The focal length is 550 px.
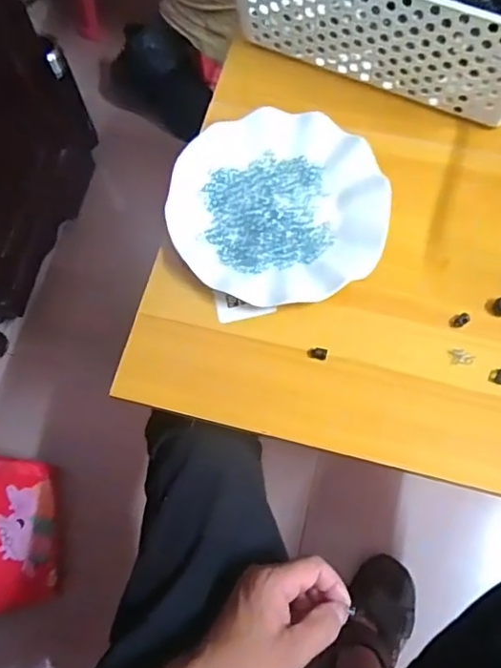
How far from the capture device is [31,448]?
974mm

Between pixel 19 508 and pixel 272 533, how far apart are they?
1.544ft

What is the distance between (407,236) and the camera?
0.476 m

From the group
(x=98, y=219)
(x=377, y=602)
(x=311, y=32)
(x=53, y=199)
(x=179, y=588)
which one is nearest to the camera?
(x=179, y=588)

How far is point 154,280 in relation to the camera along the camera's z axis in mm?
466

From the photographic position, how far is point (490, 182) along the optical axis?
0.497 metres

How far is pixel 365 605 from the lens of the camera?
2.656 ft

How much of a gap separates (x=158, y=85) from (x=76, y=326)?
0.479 m

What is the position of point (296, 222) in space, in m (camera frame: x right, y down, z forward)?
(0.040, -0.094, 0.480)

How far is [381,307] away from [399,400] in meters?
0.077

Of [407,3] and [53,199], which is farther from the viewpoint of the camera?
[53,199]

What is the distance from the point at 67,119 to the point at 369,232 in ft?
2.285

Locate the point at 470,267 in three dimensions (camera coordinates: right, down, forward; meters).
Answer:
(0.187, -0.054, 0.469)

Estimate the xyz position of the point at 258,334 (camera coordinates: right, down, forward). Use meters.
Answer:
(0.006, 0.002, 0.453)

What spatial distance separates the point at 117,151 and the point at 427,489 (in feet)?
3.064

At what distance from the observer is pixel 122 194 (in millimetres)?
1206

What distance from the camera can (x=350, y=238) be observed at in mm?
467

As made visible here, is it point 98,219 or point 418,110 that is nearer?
point 418,110

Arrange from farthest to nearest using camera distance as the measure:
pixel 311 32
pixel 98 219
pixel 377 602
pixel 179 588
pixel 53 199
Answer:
1. pixel 98 219
2. pixel 53 199
3. pixel 377 602
4. pixel 311 32
5. pixel 179 588

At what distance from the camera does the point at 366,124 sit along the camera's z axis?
0.530m

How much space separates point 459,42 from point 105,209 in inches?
34.03

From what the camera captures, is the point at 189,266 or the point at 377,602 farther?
the point at 377,602

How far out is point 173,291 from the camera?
46.3cm
